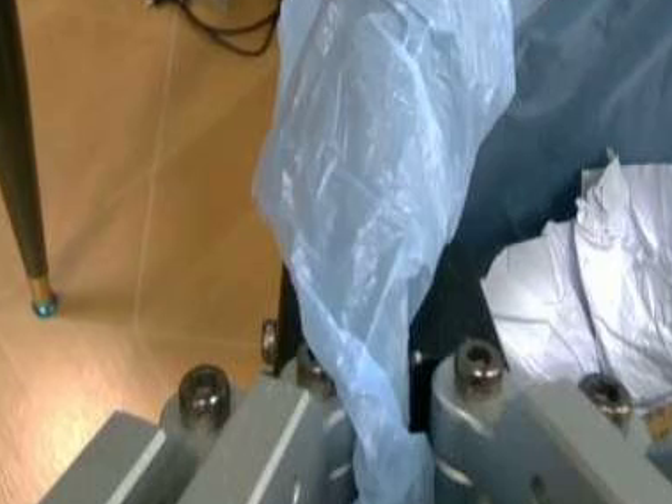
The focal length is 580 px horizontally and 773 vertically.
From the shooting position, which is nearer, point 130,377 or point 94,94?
point 130,377

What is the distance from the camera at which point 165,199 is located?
0.892 m

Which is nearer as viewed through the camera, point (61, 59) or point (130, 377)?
point (130, 377)

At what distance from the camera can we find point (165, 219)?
88.4 centimetres

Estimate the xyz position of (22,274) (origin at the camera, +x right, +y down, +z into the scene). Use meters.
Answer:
(-0.448, 0.024, 0.816)

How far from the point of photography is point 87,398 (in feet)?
2.585

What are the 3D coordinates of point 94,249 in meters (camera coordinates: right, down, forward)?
(-0.356, -0.003, 0.849)

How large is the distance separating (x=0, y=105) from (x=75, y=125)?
1.434 feet

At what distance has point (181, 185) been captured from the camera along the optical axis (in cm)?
90.4

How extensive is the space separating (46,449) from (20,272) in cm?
19.6

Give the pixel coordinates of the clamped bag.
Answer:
(375, 377)

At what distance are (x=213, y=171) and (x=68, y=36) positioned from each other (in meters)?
0.299

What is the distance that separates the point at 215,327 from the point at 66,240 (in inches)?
9.48

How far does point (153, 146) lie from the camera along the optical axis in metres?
0.911

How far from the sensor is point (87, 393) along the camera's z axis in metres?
0.790

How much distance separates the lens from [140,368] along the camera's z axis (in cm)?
81.5

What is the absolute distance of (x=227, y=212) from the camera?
35.71 inches
